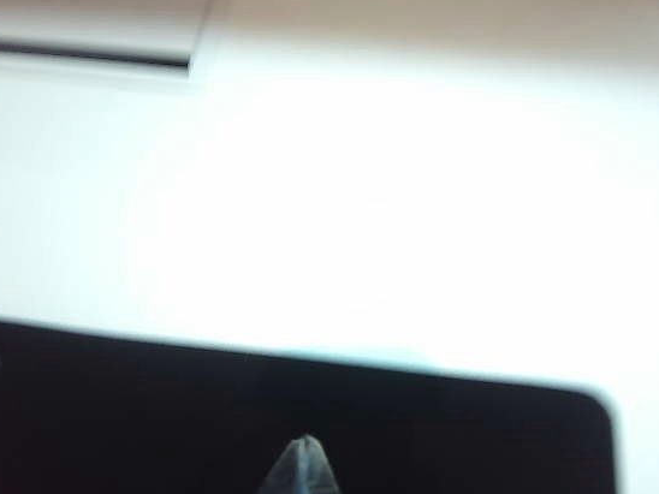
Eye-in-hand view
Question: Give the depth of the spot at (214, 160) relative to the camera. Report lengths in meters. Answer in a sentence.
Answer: Looking through the camera, the spot at (214, 160) is about 0.333 meters away.

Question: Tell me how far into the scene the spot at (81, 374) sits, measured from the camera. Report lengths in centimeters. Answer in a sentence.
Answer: In this image, the depth of the spot at (81, 374) is roughly 27.8 centimeters.

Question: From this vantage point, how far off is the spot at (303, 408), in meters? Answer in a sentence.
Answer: The spot at (303, 408) has a depth from the camera of 0.268 meters.

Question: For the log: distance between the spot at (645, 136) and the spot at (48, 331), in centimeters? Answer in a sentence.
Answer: The actual distance between the spot at (645, 136) and the spot at (48, 331) is close to 35.8 centimeters.

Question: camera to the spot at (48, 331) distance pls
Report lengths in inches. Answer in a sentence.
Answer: The camera sees the spot at (48, 331) at a depth of 11.4 inches.

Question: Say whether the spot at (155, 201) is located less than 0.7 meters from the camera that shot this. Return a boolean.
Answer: true

